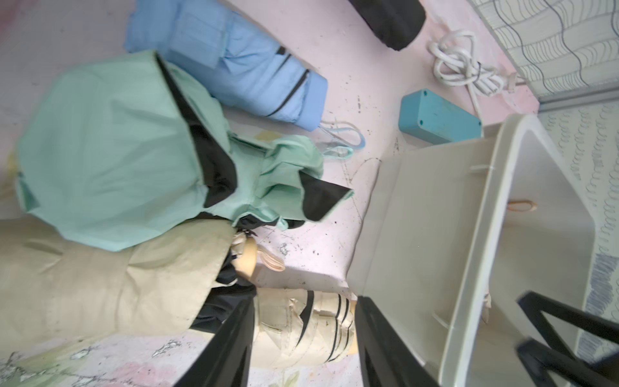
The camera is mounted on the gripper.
### How much approach distance remains between the fingertips and the small teal block? (in cm) A rough figure will do. Say it as you would aloud.
Twenty-four centimetres

### Work out how far left or right the fabric at (201,35) is from the claw. (in cm) A rough figure will do. Say it as you would aloud.
Left seven centimetres

### The fabric at (201,35) relative to the end effector axis, up/down, as seen from the wrist camera? (in cm) A rough figure will do. Say it as you would aloud.
Up eleven centimetres

### In the wrist camera's image, what's the vertical gap between the small teal block and the gripper's pointing direction? (in cm) A rough figure will do. Say it as you would aloud.
Up three centimetres

